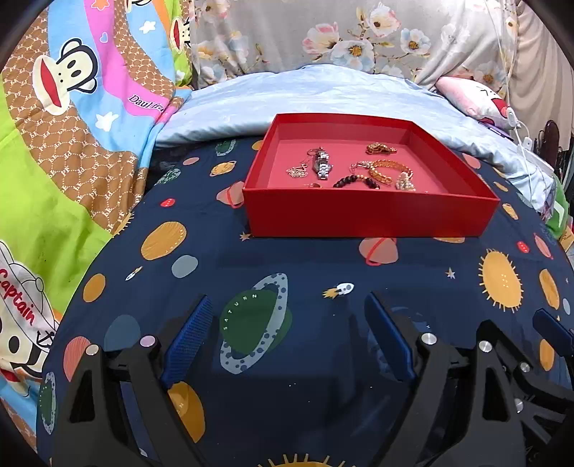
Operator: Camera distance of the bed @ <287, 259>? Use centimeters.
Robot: Roughly 17.1 cm.
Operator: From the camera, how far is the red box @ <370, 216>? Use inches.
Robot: Looks like 6.4 in.
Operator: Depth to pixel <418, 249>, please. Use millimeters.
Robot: 168 mm from the camera.
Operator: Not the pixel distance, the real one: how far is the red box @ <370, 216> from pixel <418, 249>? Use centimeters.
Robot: Best guess: 5.7 cm.
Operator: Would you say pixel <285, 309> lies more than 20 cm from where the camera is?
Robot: No.
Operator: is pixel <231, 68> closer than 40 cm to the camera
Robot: No.
